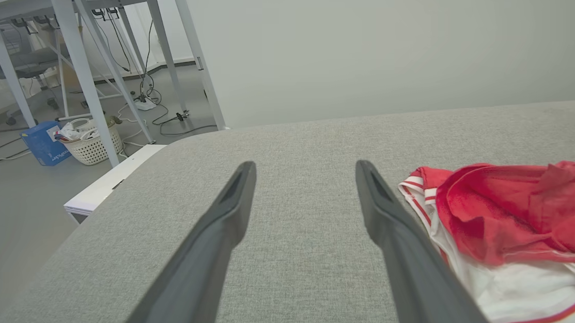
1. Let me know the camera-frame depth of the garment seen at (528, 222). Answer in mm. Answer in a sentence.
The range from the camera to the garment seen at (528, 222) is 190 millimetres.
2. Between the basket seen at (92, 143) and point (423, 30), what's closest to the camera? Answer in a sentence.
Between the basket seen at (92, 143) and point (423, 30), the one closer to the camera is point (423, 30).
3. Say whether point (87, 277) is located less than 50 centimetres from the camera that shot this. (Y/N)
Y
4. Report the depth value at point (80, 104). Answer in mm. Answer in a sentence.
Seen from the camera, point (80, 104) lies at a depth of 2183 millimetres.
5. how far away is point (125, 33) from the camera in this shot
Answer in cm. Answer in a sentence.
The z-distance from the camera to point (125, 33) is 221.2 centimetres.
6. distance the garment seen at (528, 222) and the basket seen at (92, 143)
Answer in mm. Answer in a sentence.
The distance separating the garment seen at (528, 222) and the basket seen at (92, 143) is roughly 1568 millimetres.
